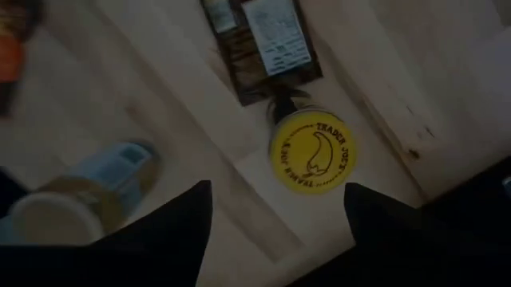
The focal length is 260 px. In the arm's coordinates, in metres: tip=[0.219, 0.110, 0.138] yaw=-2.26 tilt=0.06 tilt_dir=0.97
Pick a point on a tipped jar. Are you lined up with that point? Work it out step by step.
Tipped jar: pixel (310, 151)
Where the gripper would land: (279, 153)
Gap right in the picture ≈ 0.017 m
Gap up in the picture ≈ 0.002 m
Picture right, in the arm's axes = (cos(yaw), sin(yaw)) = (cos(-2.26), sin(-2.26)) = (-0.636, -0.772)
Picture up, in the arm's axes = (-sin(yaw), cos(yaw)) = (0.772, -0.636)
Move = gap right · picture right + gap up · picture up = 0.017 · (-0.636, -0.772) + 0.002 · (0.772, -0.636) = (-0.009, -0.014) m
Goal = tip + move = (0.219, 0.110) + (-0.009, -0.014) = (0.210, 0.096) m
Distance to move = √((-0.009)² + (-0.014)²) = 0.017 m
Lined up (within 0.02 m)? 0.017 < 0.02, so yes
